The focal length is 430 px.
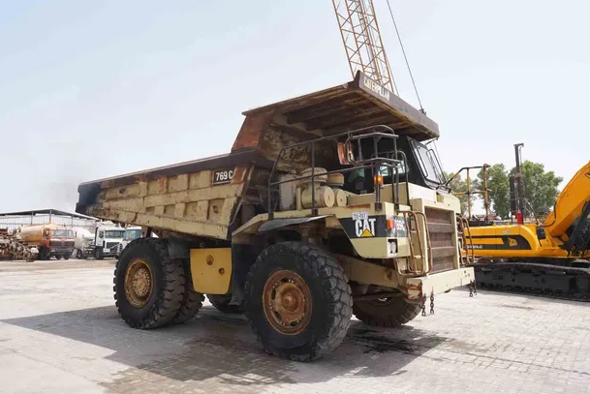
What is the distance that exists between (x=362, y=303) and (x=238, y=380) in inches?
122

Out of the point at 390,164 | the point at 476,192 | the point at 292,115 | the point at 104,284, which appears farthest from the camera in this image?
the point at 104,284

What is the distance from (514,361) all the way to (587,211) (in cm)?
723

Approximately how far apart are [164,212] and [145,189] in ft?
2.14

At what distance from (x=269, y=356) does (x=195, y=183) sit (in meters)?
2.88

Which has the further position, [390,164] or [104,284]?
[104,284]

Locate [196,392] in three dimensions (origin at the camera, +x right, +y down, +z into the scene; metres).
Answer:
(-0.89, 1.76, 3.89)

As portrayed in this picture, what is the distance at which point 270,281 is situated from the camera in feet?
16.8

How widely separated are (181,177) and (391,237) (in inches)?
145

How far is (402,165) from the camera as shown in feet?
20.4

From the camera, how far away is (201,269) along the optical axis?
21.5 ft

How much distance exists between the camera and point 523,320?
7.37 m

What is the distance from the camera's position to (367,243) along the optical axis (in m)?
4.63

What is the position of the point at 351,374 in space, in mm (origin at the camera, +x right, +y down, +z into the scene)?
(578, 1826, 4468)

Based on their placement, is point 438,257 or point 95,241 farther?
point 95,241

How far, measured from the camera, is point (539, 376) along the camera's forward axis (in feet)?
14.4

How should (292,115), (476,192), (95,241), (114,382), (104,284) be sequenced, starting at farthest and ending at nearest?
(95,241) > (104,284) > (476,192) > (292,115) > (114,382)

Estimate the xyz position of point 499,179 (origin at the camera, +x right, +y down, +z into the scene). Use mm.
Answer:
(26720, -2278, 56982)

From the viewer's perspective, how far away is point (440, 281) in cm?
507

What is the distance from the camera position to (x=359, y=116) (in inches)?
241

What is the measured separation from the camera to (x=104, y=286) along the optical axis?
1296cm

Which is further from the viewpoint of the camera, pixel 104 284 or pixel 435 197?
pixel 104 284

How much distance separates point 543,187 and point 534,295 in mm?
51445
